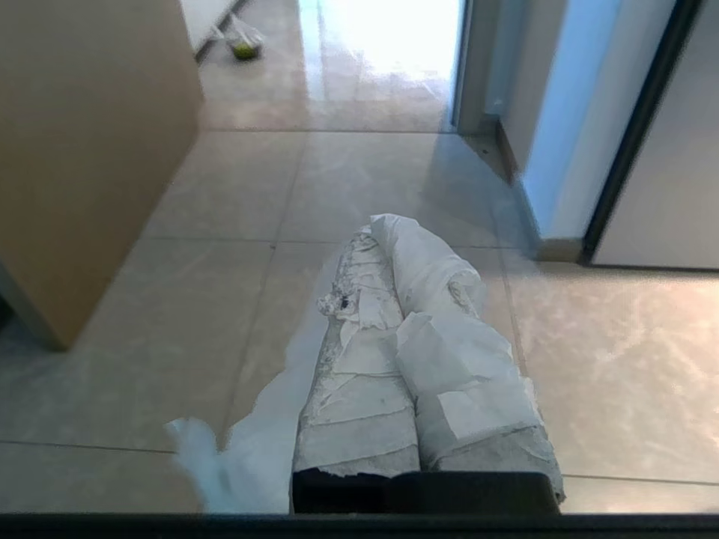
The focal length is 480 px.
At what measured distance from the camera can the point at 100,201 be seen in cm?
117.0

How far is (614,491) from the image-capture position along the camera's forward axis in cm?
84.1

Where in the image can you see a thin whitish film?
(264, 442)

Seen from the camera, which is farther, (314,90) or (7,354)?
(314,90)

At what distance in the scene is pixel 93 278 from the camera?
45.24 inches

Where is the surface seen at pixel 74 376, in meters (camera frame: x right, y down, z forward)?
(-0.612, 0.231, 1.026)

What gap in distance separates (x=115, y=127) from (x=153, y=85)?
267 mm

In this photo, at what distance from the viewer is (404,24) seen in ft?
8.38

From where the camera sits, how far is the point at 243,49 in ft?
7.23

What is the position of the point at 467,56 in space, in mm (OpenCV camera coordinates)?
(344, -681, 1550)

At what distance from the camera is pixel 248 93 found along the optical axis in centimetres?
200.1

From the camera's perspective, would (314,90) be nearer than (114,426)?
No

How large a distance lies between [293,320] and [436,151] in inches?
33.15

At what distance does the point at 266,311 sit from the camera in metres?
1.15

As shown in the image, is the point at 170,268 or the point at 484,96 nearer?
the point at 170,268

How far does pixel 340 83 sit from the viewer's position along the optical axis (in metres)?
2.05

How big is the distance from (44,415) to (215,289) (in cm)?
44.2

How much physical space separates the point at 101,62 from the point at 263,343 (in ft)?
2.58
